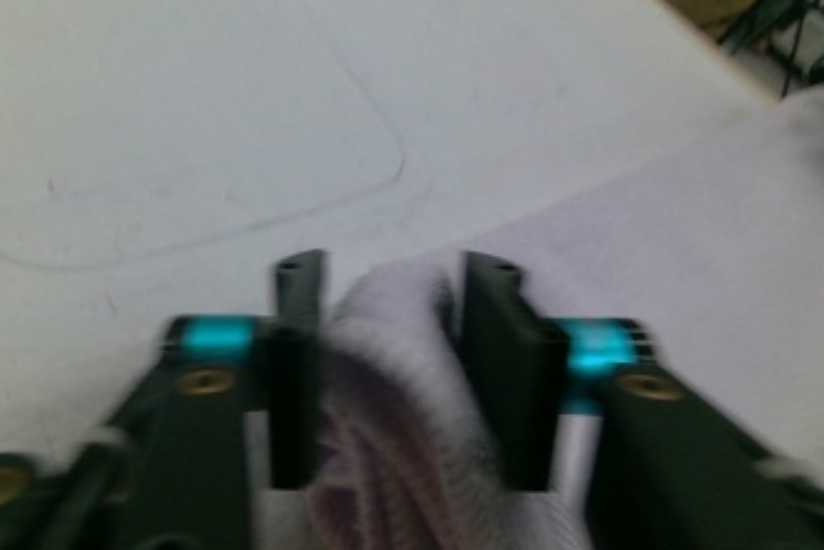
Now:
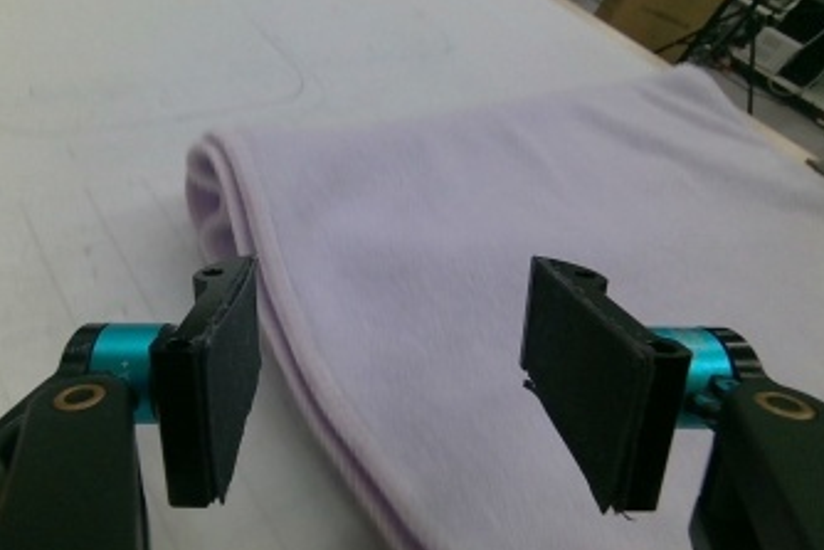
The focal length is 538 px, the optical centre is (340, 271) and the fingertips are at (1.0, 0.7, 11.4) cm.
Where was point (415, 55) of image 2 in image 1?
[527, 102]
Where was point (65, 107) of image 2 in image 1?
[100, 215]
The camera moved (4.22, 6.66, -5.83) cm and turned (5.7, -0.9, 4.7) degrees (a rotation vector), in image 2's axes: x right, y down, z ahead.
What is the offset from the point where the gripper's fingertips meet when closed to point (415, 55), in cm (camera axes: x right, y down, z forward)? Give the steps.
Match in image 1: (527, 102)
Lens distortion: small
Without the rotation = (527, 102) rotated by (-5.7, 0.9, -4.7) degrees = (519, 144)
Disparity in x = 519 - 415 = 104 px
Pixels from centre = 519 - 340 = 179 px
Depth = (focal length · move right - pixels from centre · move ahead) / disparity = (538 · 4.22 - 179 · (-5.83)) / 104 = (2270.36 - (-1043.57)) / 104 = 3313.93 / 104 = 31.9 cm
Right of the camera = (x - centre x) · depth / focal length = (415 - 340) · 31.9 / 538 = 4.4 cm
Down from the camera = (y - centre y) · depth / focal length = (55 - 271) · 31.9 / 538 = -12.8 cm
Offset = (right, down, depth) - fingertips = (4.4, -12.8, 31.9) - (1.0, 0.7, 11.4) = (3.4, -13.5, 20.5) cm
Is that point where the fingertips would close? no
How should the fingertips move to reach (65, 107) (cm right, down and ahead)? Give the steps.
Match in image 1: (100, 215)
Lens distortion: small
Without the rotation = (100, 215) rotated by (-5.7, 0.9, -4.7) degrees = (109, 288)
Disparity in y = 288 - 107 = 181 px
Pixels from centre = 288 - 271 = 17 px
Depth = (focal length · move down - pixels from centre · move ahead) / disparity = (538 · 6.66 - 17 · (-5.83)) / 181 = (3583.08 - (-99.11)) / 181 = 3682.19 / 181 = 20.3 cm
Right of the camera ≈ -10.5 cm
Down from the camera ≈ -6.3 cm
Offset = (right, down, depth) - fingertips = (-10.5, -6.3, 20.3) - (1.0, 0.7, 11.4) = (-11.5, -7.0, 8.9) cm
Is that point where the fingertips would close? no
